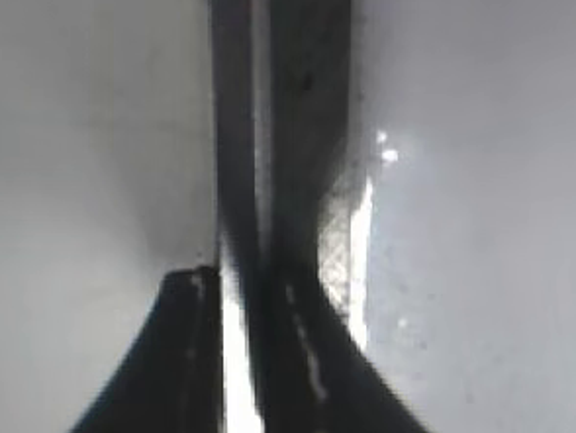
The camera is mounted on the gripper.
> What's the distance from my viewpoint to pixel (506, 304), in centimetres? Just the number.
13.0
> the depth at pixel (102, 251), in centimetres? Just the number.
12.4
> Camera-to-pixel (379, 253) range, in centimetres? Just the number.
12.4
